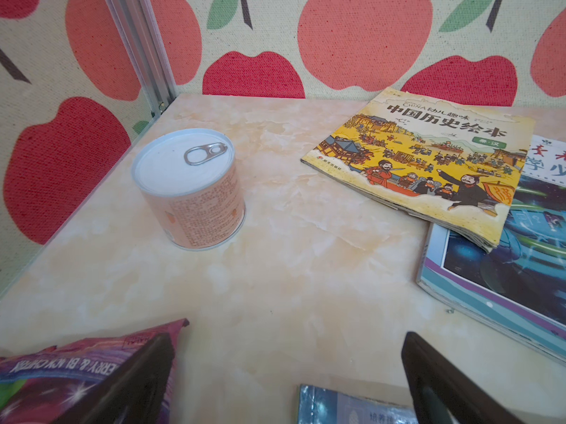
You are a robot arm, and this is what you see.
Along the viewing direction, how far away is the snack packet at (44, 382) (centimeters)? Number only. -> 11.6
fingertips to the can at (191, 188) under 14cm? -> yes
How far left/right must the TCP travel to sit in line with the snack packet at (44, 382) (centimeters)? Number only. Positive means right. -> -11.9
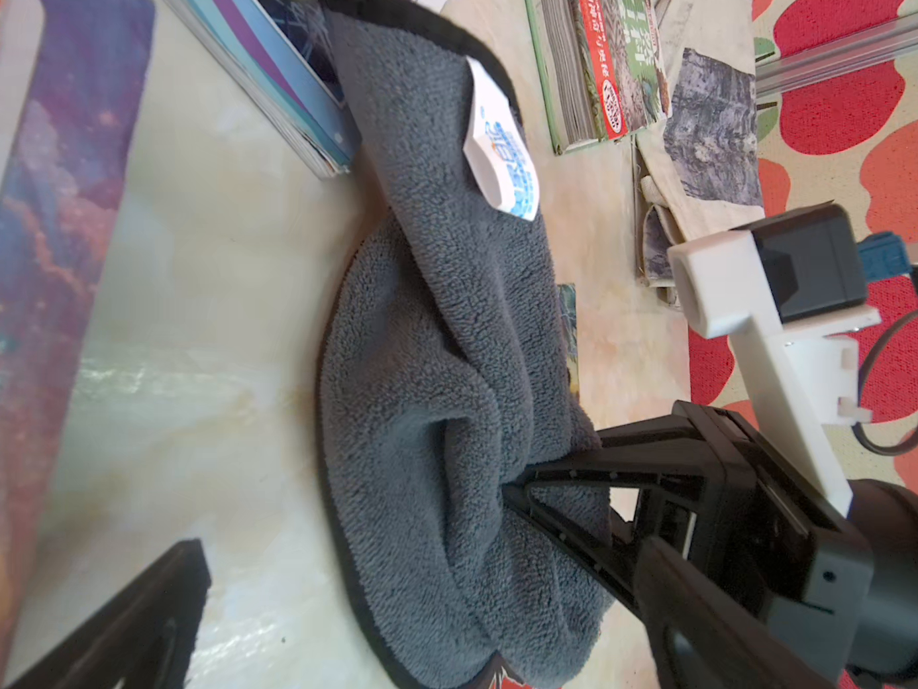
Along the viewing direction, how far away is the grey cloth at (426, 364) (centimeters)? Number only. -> 14.4
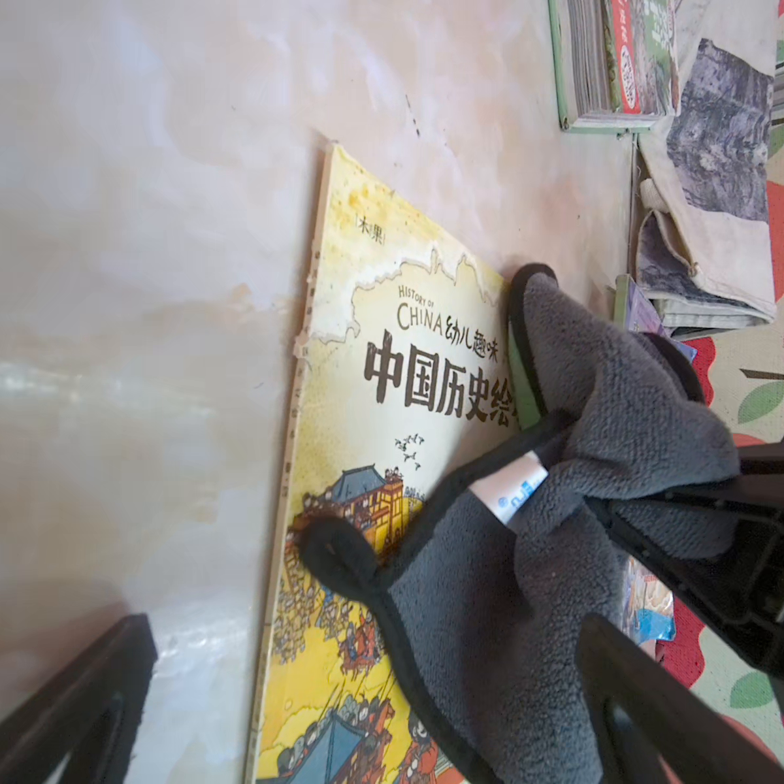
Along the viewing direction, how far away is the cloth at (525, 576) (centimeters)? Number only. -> 16.9
